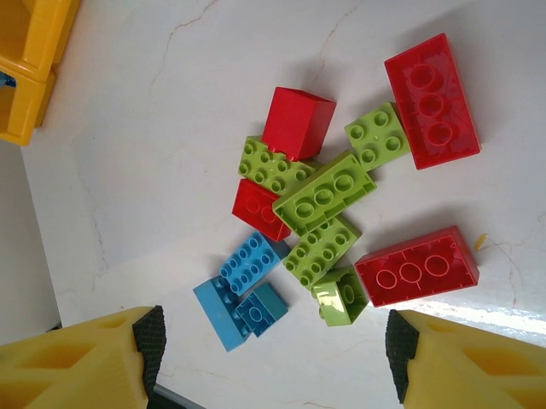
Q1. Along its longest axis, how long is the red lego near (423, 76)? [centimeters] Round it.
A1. Roughly 6 centimetres.

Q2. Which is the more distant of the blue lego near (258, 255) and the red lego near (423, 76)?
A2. The blue lego.

